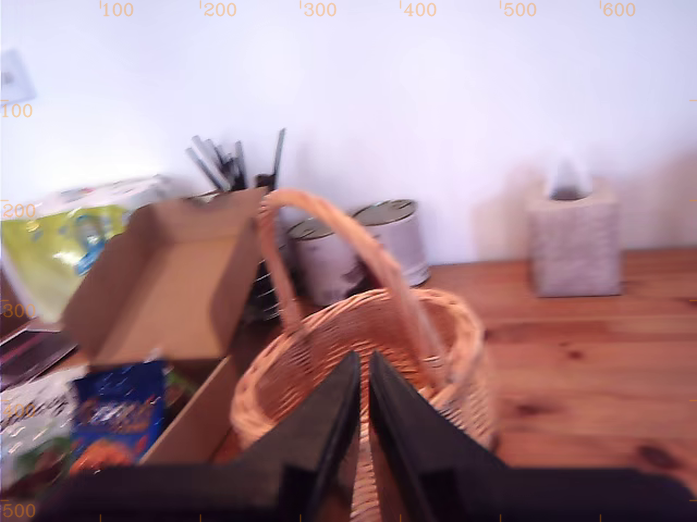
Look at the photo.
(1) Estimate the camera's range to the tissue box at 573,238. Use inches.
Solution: 23.5
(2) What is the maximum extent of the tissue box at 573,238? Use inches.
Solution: 6.6
